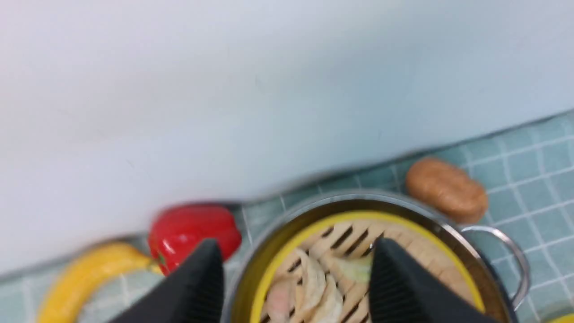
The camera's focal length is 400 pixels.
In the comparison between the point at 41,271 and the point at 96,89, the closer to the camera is the point at 96,89.
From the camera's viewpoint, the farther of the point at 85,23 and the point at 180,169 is the point at 180,169.
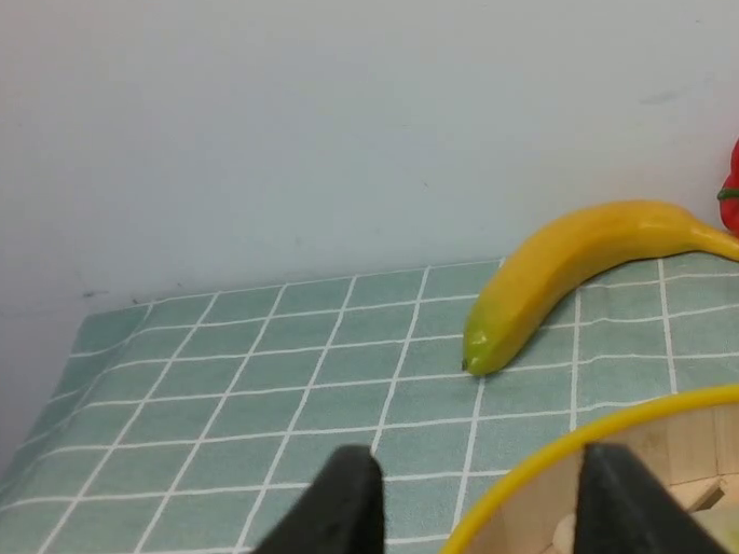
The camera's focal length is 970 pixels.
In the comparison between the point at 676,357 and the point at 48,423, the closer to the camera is the point at 676,357.
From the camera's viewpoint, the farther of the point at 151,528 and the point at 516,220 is the point at 516,220.
